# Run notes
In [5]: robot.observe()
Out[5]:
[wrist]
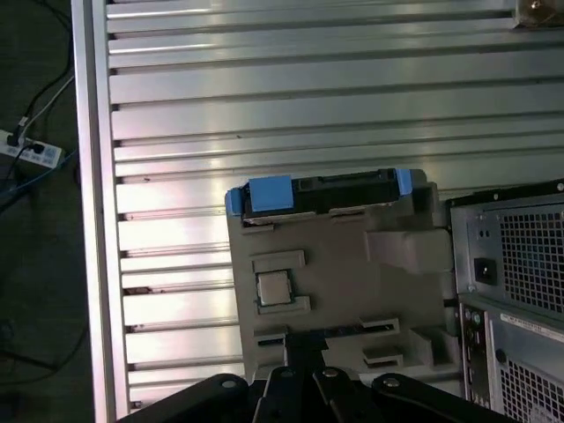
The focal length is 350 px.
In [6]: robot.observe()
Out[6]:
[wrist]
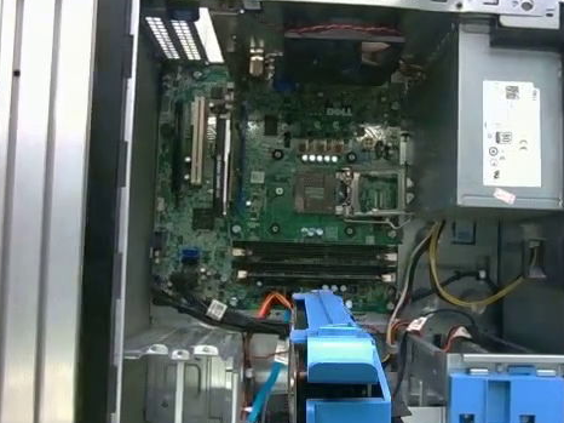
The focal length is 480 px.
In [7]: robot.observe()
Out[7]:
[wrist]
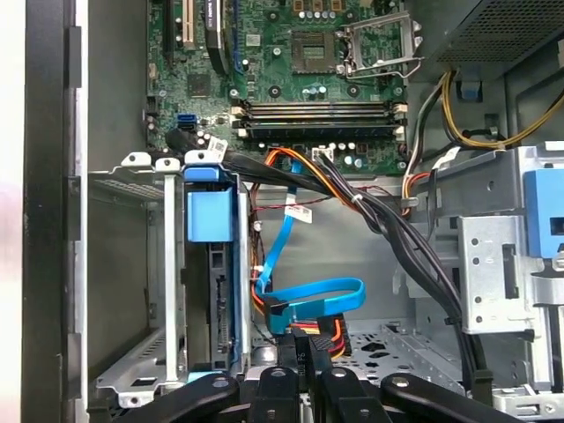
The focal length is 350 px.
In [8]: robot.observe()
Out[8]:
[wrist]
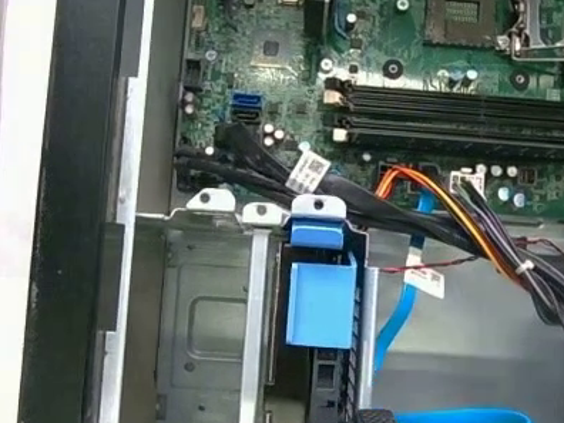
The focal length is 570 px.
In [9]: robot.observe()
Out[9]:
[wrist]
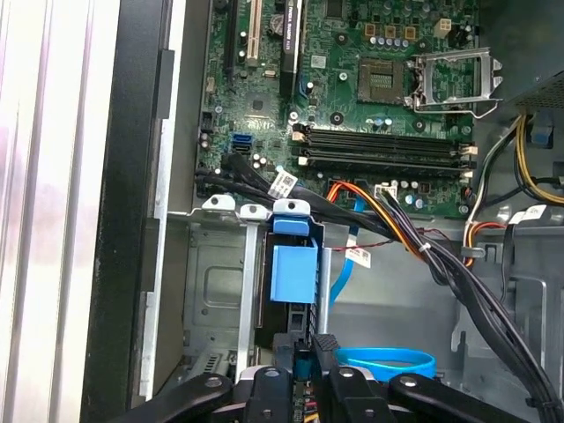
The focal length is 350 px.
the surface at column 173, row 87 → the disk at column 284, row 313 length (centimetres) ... 12
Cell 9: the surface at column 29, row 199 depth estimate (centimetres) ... 32
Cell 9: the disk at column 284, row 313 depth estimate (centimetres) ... 17
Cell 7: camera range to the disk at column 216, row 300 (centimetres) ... 18
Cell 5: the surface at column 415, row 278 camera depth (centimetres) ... 37
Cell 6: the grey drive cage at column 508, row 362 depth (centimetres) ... 32
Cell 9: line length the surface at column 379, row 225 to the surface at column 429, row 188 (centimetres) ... 8
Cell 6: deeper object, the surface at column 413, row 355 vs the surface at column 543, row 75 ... surface at column 413, row 355
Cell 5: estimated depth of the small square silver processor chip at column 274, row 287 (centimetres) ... 36
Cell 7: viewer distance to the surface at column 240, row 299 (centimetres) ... 19
